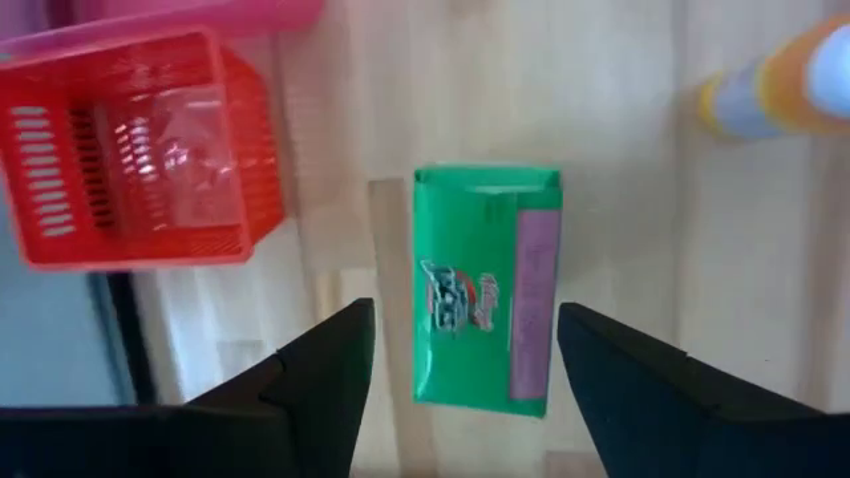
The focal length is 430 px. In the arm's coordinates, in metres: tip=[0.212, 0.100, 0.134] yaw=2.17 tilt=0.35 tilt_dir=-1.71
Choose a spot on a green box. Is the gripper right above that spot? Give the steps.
Green box: at (484, 284)
Spot straight below the gripper: (475, 307)
Offset right in the picture ≈ 0.002 m
Offset up in the picture ≈ 0.007 m
Picture right, in the arm's axes = (cos(yaw), sin(yaw)) = (cos(2.17), sin(2.17)) = (-0.564, 0.826)
Picture up, in the arm's axes = (-sin(yaw), cos(yaw)) = (-0.826, -0.564)
Move = offset right * picture right + offset up * picture up = 0.002 * (-0.564, 0.826) + 0.007 * (-0.826, -0.564) = (-0.007, -0.002) m
New position = tip + move = (0.212, 0.100) + (-0.007, -0.002) = (0.205, 0.098) m
Distance to move = sqrt((-0.007)^2 + (-0.002)^2) = 0.007 m
Lined up (within 0.02 m)? 0.007 < 0.02, so yes
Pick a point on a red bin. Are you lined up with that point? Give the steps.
Red bin: at (140, 146)
Spot straight below the gripper: (475, 307)
Offset right in the picture ≈ -0.236 m
Offset up in the picture ≈ 0.063 m
Picture right, in the arm's axes = (cos(yaw), sin(yaw)) = (cos(2.17), sin(2.17)) = (-0.564, 0.826)
Picture up, in the arm's axes = (-sin(yaw), cos(yaw)) = (-0.826, -0.564)
Move = offset right * picture right + offset up * picture up = -0.236 * (-0.564, 0.826) + 0.063 * (-0.826, -0.564) = (0.081, -0.230) m
New position = tip + move = (0.212, 0.100) + (0.081, -0.230) = (0.293, -0.130) m
Distance to move = sqrt(0.081^2 + (-0.230)^2) = 0.244 m
Lined up (within 0.02 m)? 0.244 >= 0.02, so no
